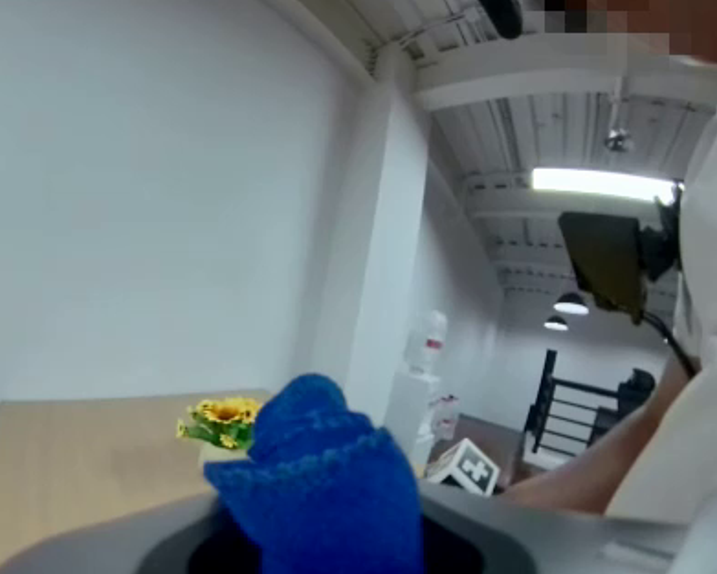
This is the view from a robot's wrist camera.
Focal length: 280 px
The estimated depth of the point at (336, 187) from the camera is 1.4m.
The point at (248, 246) and the point at (52, 318) are 0.7m apart.
In this image, the depth of the point at (464, 376) is roughly 3.6m.
The point at (336, 187) and the point at (488, 323) sit about 3.7m from each other.
The point at (464, 376) and the point at (290, 499) are 4.0m apart.
The point at (248, 246) is at a depth of 1.0m.
In camera coordinates, the point at (540, 228) has a depth of 3.5m.
